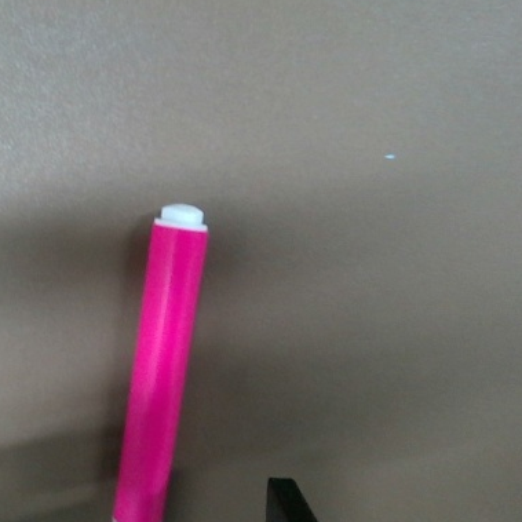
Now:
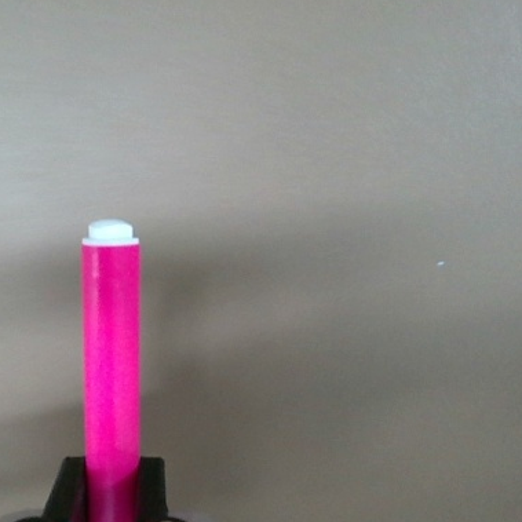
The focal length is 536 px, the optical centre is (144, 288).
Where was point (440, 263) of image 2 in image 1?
[390, 165]
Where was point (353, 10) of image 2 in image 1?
out of view
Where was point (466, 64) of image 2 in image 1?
out of view
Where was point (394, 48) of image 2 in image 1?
out of view
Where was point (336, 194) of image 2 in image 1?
[228, 60]
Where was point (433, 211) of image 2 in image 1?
[376, 84]
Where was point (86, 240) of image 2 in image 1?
moved
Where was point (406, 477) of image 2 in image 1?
[356, 477]
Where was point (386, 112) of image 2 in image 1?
out of view
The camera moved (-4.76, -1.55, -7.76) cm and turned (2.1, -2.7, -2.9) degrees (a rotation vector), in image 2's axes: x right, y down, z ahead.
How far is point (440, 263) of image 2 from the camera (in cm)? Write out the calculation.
Same point in image 1: (390, 165)
Lens distortion: small
Without the rotation = (390, 165) rotated by (-2.1, 2.7, 2.9) degrees = (425, 196)
Shift in y = 196 - 263 = -67 px
Pixels from centre = 196 - 288 = -92 px
Depth = (focal length * move down - pixels from centre * move ahead) / shift = (536 * (-1.55) - (-92) * (-7.76)) / (-67) = (-830.8 - 713.92) / (-67) = -1544.72 / (-67) = 23.1 cm
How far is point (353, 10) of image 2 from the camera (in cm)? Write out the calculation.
Same point in image 1: out of view, so can't triangulate
Estimated depth: about 20.7 cm
